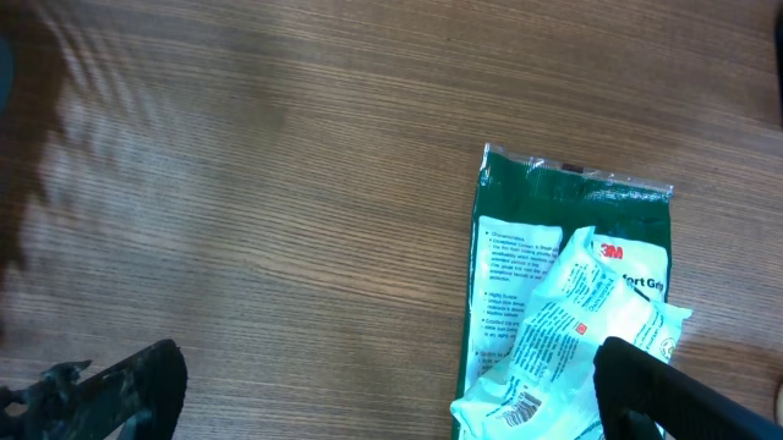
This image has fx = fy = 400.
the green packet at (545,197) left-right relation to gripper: Right
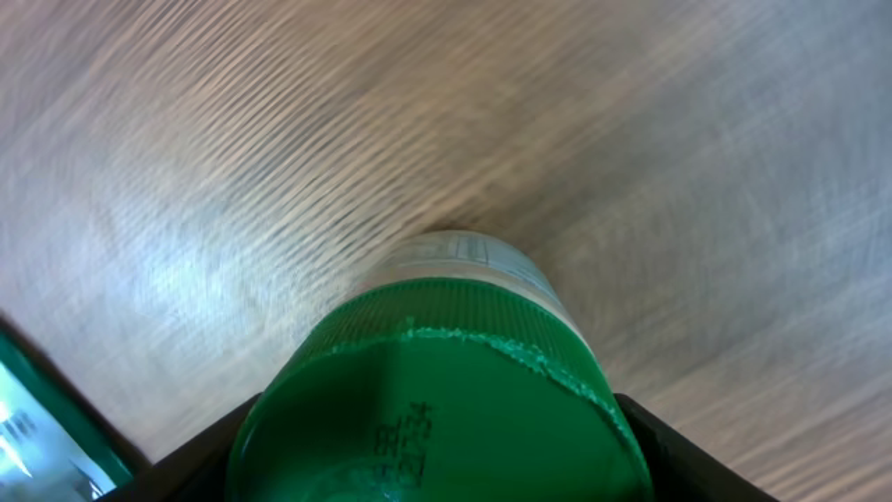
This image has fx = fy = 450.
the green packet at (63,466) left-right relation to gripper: Left
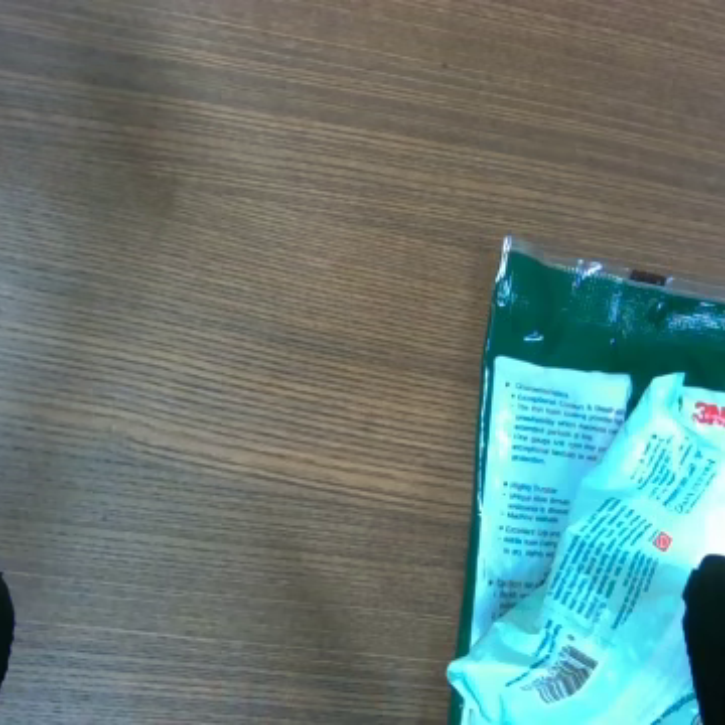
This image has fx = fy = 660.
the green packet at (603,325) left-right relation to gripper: Right
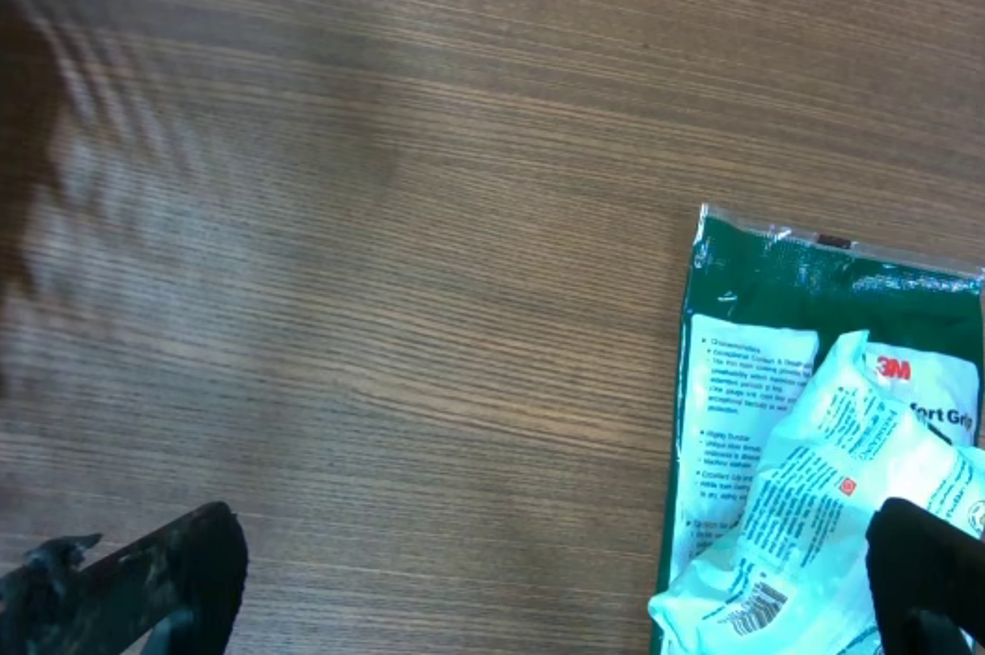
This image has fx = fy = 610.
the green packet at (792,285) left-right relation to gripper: Right
